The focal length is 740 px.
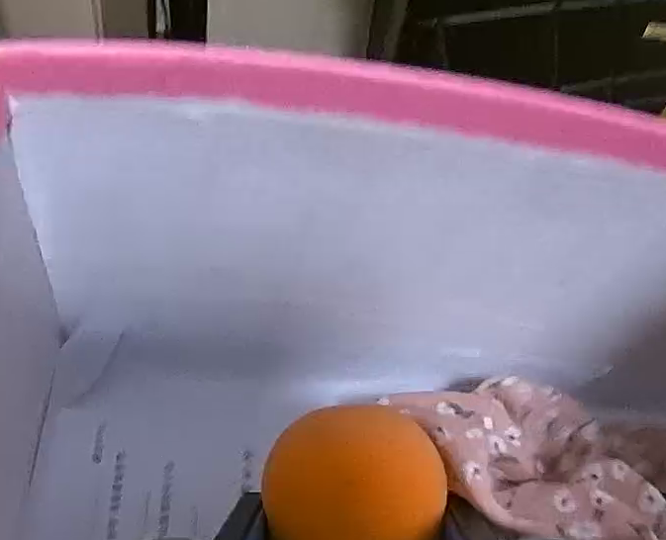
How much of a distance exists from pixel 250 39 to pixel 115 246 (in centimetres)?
86.2

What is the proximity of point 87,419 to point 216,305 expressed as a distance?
0.05 meters

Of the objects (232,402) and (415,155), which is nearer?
(415,155)

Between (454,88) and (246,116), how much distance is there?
0.122 ft

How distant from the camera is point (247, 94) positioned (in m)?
0.13

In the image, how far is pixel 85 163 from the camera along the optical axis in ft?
0.46

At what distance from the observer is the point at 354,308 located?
178mm

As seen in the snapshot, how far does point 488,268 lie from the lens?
0.536ft

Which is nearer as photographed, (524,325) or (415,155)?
(415,155)

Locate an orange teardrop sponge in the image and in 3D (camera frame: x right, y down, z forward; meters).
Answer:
(353, 520), at (0.004, 0.047, 0.134)

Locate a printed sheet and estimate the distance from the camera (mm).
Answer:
[130,481], 182 mm

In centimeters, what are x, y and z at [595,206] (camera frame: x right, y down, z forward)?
(5.4, -1.4, 14.6)

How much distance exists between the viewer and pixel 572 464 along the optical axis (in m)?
0.15

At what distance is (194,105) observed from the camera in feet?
0.42

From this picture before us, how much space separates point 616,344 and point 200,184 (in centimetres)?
11.4

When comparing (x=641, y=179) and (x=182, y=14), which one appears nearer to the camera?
(x=641, y=179)

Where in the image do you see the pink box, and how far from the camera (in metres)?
(437, 90), 0.127 metres

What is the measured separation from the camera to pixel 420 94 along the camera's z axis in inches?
5.03

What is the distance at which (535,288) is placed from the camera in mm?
169

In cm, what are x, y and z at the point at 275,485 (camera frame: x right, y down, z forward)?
(-1.2, 4.3, 14.3)
